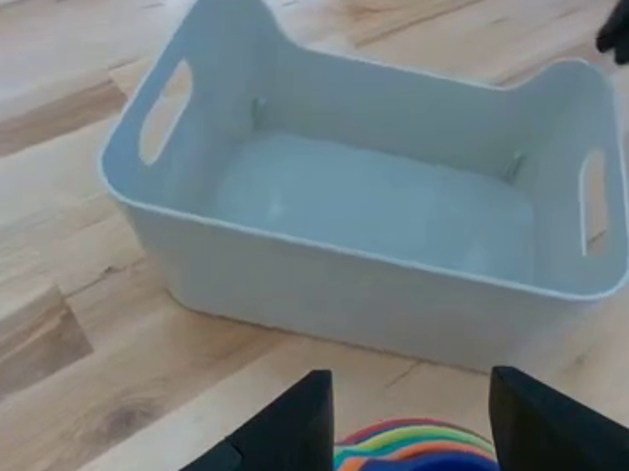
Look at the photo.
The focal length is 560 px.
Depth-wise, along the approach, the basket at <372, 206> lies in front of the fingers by 20.6 centimetres.
